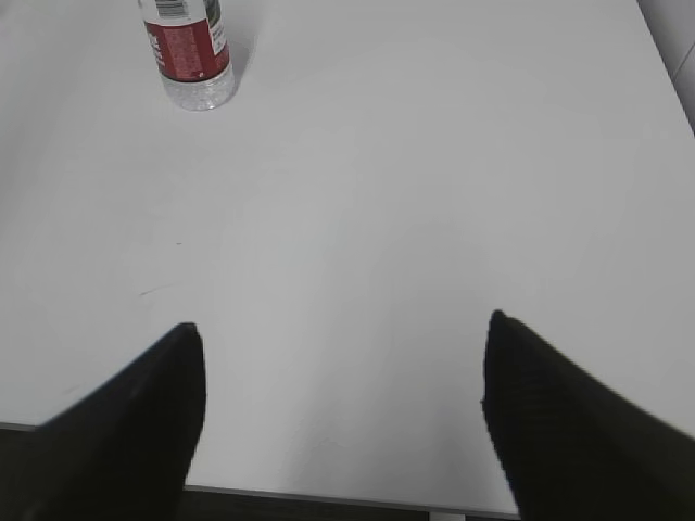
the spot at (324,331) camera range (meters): 0.364
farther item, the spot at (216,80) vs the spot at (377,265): spot at (216,80)
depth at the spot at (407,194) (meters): 0.437
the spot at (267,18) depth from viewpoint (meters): 0.580
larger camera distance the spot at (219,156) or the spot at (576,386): spot at (219,156)
